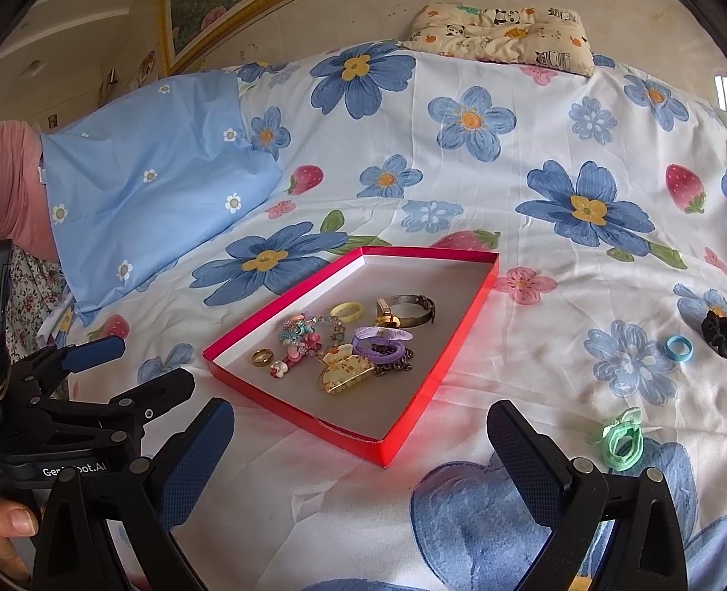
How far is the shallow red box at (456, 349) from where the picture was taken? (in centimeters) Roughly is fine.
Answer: Depth: 24cm.
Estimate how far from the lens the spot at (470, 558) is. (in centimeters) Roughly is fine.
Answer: Close to 10cm.
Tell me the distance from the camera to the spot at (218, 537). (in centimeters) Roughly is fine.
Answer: It's 12cm away.
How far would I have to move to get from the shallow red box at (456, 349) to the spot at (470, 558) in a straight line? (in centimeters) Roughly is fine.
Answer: That's roughly 17cm.
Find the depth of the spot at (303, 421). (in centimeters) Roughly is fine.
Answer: Roughly 19cm from the viewpoint.
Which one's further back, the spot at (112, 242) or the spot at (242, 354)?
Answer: The spot at (112, 242) is further.
